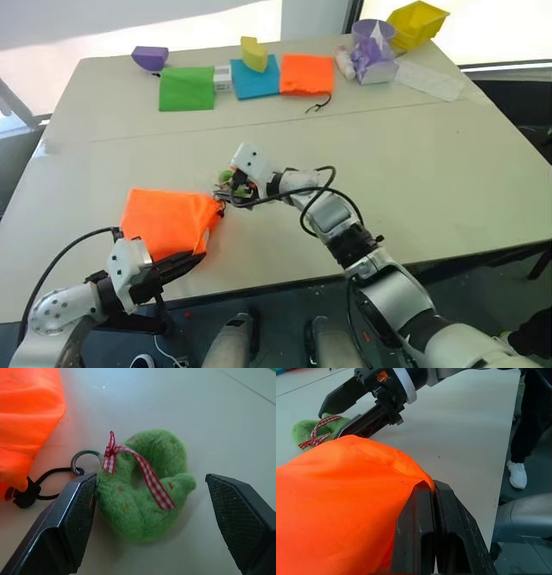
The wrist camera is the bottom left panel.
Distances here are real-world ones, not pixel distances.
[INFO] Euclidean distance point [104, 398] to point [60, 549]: 0.15 metres
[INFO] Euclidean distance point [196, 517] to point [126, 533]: 0.04 metres
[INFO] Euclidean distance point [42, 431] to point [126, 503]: 0.07 metres
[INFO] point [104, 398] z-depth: 0.17 metres
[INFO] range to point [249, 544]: 0.06 metres
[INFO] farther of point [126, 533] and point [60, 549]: point [126, 533]
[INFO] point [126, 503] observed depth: 0.09 metres
